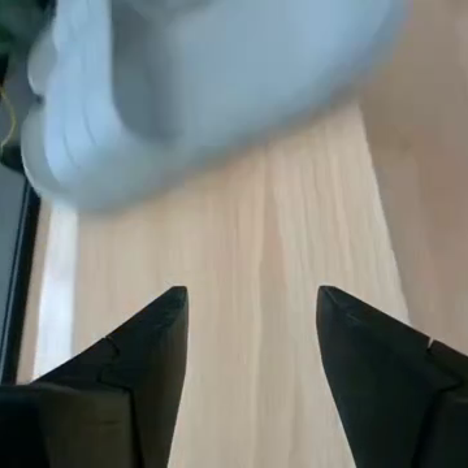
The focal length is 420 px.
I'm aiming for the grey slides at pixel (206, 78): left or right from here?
Should be left.

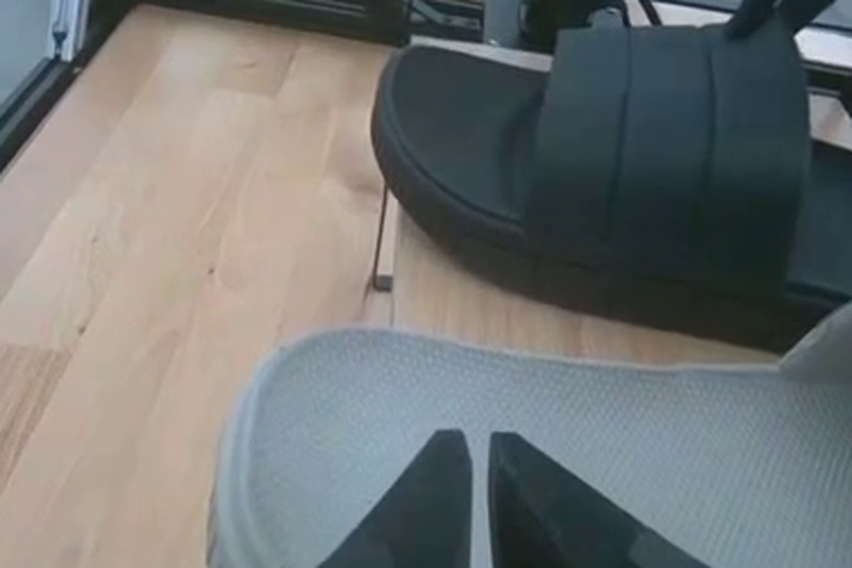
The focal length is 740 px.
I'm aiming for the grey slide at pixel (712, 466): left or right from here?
Should be right.

